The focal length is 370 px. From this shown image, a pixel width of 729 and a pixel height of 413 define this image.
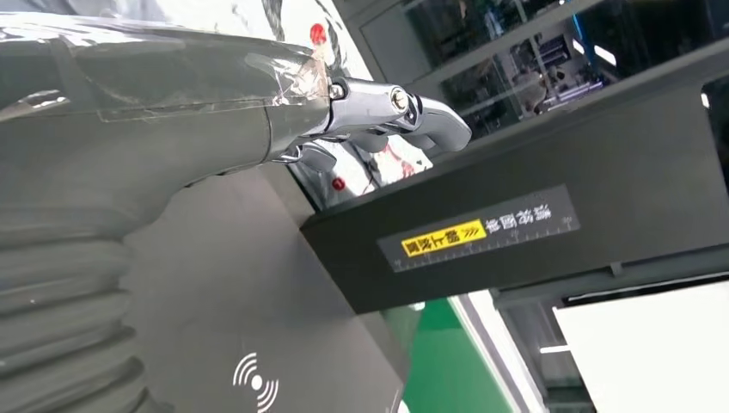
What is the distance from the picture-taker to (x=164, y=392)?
0.262 meters
